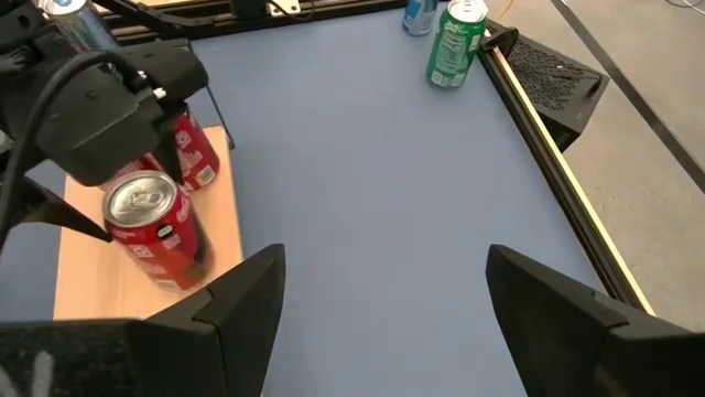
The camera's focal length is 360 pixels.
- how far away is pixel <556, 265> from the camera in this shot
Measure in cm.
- Maybe 45.5 cm.
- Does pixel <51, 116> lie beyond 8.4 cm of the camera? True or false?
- True.
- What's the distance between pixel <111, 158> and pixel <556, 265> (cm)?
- Somewhere around 48.2 cm.
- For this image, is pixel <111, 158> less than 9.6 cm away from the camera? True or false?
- False.
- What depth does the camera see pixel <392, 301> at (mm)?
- 426 mm or so.
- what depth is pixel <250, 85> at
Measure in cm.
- Depth: 56.4 cm.
